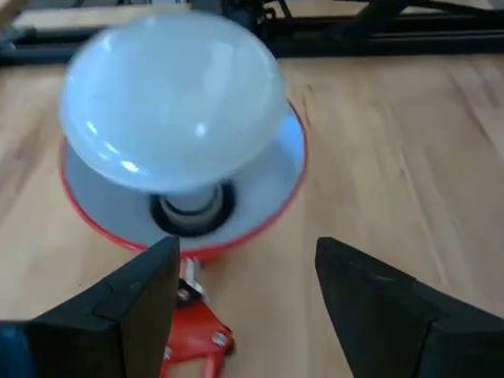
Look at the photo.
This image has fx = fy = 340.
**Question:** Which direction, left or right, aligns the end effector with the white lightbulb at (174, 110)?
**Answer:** left

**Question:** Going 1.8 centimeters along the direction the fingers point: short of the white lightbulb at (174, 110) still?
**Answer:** yes

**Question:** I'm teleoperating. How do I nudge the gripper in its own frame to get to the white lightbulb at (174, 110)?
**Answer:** left: 2.7 centimeters, up: 4.0 centimeters, forward: 4.0 centimeters

